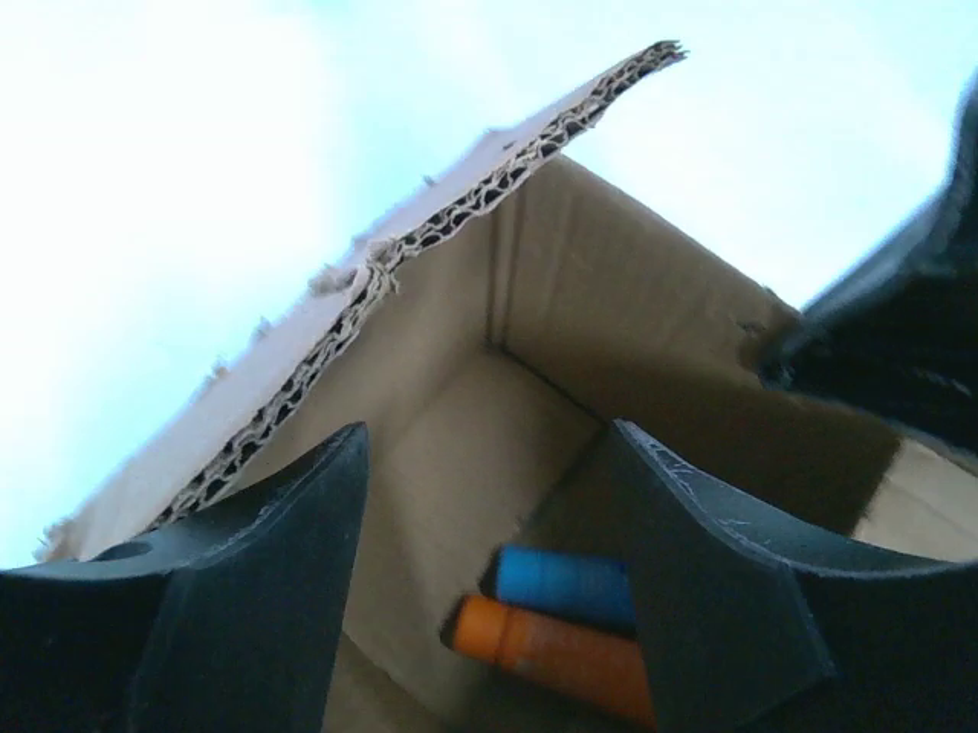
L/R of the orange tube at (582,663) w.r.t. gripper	right
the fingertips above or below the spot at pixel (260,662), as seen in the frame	above
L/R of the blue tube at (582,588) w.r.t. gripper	right
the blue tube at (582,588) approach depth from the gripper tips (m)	0.02
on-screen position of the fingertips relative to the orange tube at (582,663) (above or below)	above
